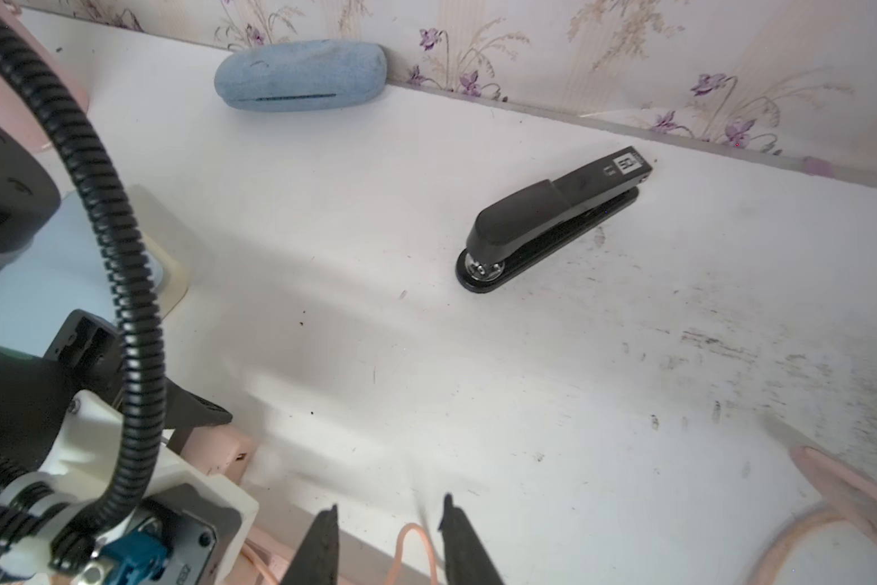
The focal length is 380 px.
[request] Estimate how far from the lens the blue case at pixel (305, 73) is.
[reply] 33.2 centimetres.
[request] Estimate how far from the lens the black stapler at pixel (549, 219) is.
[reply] 24.0 centimetres.
